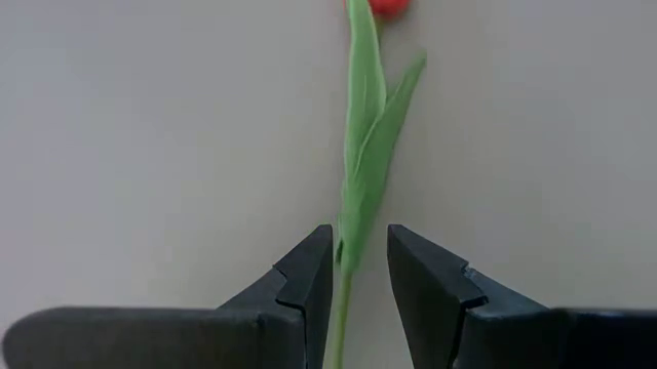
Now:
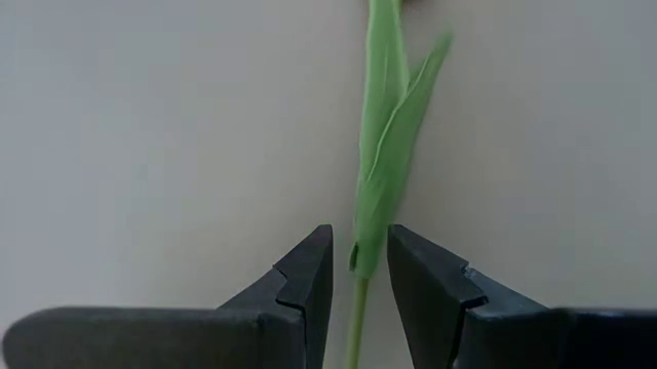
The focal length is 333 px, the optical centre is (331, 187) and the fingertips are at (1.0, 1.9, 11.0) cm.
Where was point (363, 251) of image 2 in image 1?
[348, 247]
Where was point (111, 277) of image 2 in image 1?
[124, 275]
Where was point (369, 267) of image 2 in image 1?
[352, 261]
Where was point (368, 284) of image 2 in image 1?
[351, 278]
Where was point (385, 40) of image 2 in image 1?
[367, 61]
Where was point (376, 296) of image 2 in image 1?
[361, 290]
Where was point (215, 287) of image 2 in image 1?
[220, 283]
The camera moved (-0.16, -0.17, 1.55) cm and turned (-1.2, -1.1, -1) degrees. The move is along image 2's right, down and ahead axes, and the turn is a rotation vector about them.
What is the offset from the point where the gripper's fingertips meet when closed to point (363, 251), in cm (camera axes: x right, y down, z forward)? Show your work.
In image 1: (348, 247)
Lens distortion: small
Without the rotation = (348, 247) rotated by (1.2, 1.1, 1) degrees = (353, 240)
Disparity in y = 240 − 251 = -11 px
Pixels from centre = 240 − 187 = 53 px
Depth = (focal length × move down − pixels from centre × move ahead) / disparity = (333 × (-0.17) − 53 × 1.55) / (-11) = (-56.61 − 82.15) / (-11) = -138.76 / (-11) = 12.6 cm
Right of the camera = (x − centre x) × depth / focal length = (363 − 331) × 12.6 / 333 = 1.2 cm
Down from the camera = (y − centre y) × depth / focal length = (251 − 187) × 12.6 / 333 = 2.4 cm
From the fingertips = (right, down, depth) − fingertips = (1.2, 2.4, 12.6) − (1.0, 1.9, 11.0) = (0.2, 0.5, 1.6) cm
Would the fingertips close on that exact spot? maybe
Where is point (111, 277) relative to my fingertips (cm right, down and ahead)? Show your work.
In image 1: (124, 275)
Lens distortion: small
Without the rotation = (124, 275) rotated by (1.2, 1.1, 1) degrees = (132, 263)
Disparity in x = 132 − 111 = 21 px
Pixels from centre = 132 − 331 = -199 px
Depth = (focal length × move right − pixels from centre × move ahead) / disparity = (333 × (-0.16) − (-199) × 1.55) / 21 = (-53.28 − (-308.45)) / 21 = 255.17 / 21 = 12.2 cm
Right of the camera = (x − centre x) × depth / focal length = (111 − 331) × 12.2 / 333 = -8.1 cm
Down from the camera = (y − centre y) × depth / focal length = (277 − 187) × 12.2 / 333 = 3.3 cm
From the fingertips = (right, down, depth) − fingertips = (-8.1, 3.3, 12.2) − (1.0, 1.9, 11.0) = (-9.1, 1.4, 1.2) cm
Would the fingertips close on that exact spot? no
